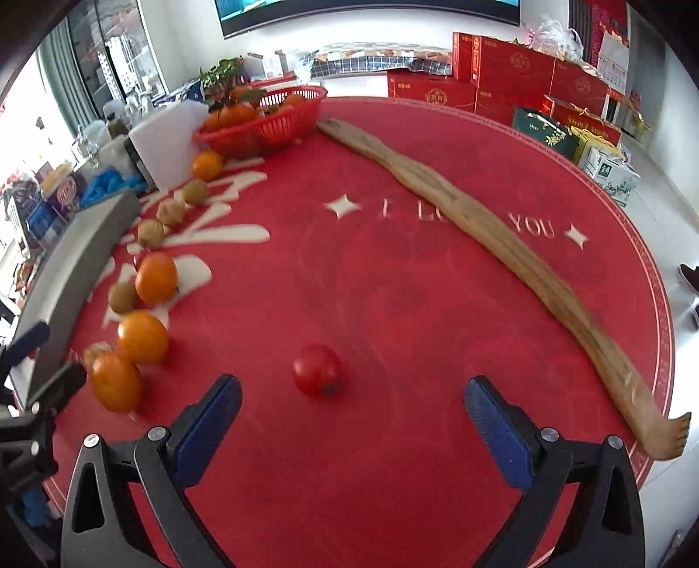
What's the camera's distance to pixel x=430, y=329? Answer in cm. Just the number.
13.4

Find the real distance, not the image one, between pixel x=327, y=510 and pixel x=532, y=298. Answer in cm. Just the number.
15.7

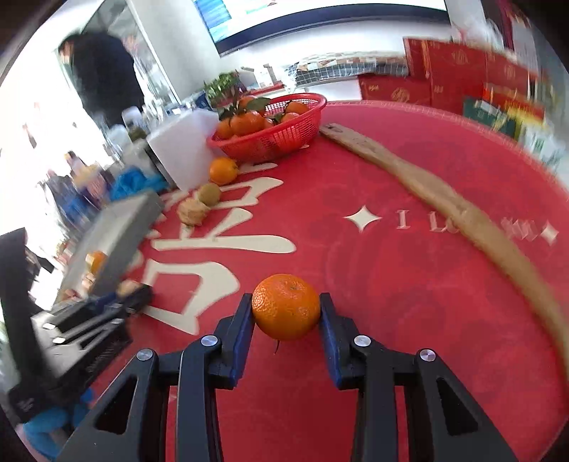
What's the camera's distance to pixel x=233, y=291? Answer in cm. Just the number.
15.7

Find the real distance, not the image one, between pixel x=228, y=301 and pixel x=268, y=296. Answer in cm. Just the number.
6.2

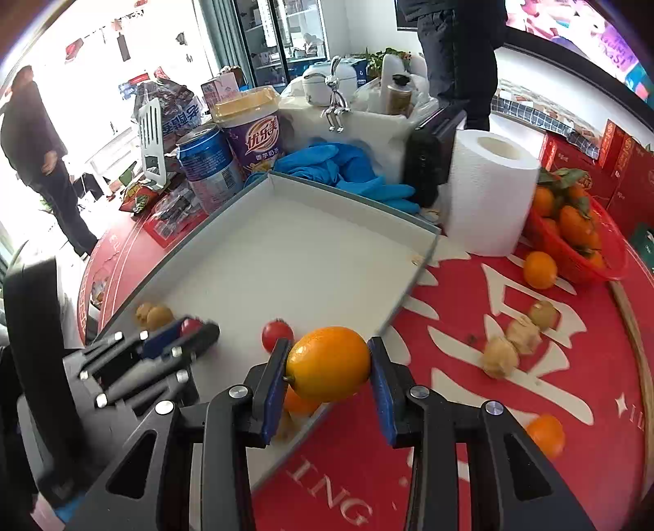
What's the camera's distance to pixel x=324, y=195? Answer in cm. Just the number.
24.9

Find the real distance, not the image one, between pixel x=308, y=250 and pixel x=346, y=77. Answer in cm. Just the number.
18.8

